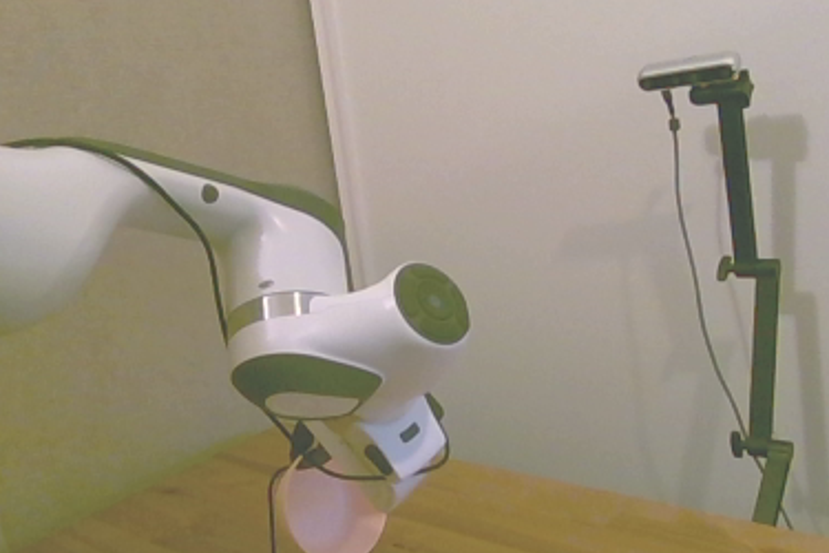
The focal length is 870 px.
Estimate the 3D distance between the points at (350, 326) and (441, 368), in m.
0.08
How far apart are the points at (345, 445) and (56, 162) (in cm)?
38.2
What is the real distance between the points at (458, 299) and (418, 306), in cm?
4.1
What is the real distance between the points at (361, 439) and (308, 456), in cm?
15.6
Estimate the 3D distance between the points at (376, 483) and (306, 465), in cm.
12.2
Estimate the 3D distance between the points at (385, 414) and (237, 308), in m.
0.16
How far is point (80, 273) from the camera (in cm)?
50.0
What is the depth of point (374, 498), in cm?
80.4
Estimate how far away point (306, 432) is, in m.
0.85
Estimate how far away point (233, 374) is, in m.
0.63
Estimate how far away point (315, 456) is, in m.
0.86
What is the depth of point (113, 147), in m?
0.56
